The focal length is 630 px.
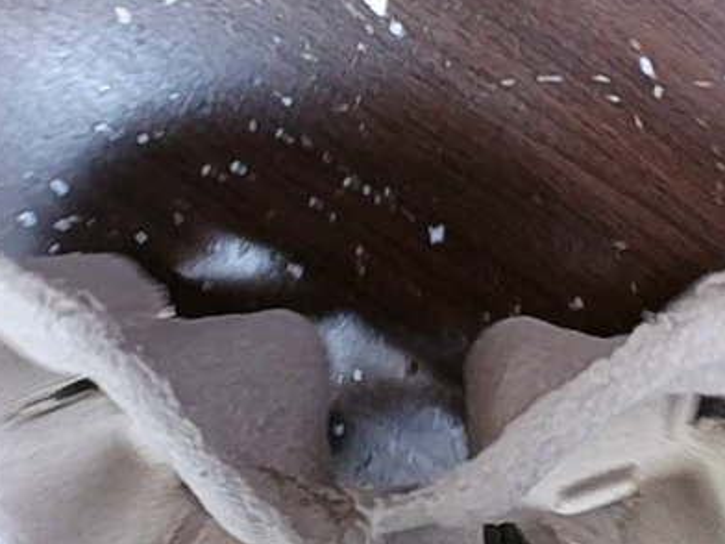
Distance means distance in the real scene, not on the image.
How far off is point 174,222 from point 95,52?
0.126 ft

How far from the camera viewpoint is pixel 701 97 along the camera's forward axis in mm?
100

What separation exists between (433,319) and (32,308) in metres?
0.075

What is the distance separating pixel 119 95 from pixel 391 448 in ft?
0.316

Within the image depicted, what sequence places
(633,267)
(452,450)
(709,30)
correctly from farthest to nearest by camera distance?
(452,450), (633,267), (709,30)

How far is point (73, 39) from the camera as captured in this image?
0.112 meters

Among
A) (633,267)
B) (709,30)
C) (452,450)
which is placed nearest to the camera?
(709,30)

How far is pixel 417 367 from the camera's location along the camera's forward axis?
0.428 ft

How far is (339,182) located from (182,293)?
1.70 inches

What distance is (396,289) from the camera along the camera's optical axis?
0.406ft

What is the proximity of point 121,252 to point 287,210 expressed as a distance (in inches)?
1.57

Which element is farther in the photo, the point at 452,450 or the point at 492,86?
the point at 452,450

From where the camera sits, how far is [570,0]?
97 mm

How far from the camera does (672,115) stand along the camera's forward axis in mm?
102

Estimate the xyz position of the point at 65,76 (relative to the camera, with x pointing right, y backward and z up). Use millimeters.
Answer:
(-62, -115, 39)

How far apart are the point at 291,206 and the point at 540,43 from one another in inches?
2.18

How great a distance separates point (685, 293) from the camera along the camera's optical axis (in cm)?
11.6

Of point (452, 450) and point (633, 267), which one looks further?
point (452, 450)

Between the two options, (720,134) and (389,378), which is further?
(389,378)

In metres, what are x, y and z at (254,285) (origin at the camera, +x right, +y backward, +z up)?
(-0.022, -0.128, -0.003)

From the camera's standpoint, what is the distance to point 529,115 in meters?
0.106

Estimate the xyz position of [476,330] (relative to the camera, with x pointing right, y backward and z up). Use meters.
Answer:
(0.023, -0.125, -0.012)

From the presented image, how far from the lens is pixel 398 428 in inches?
5.43
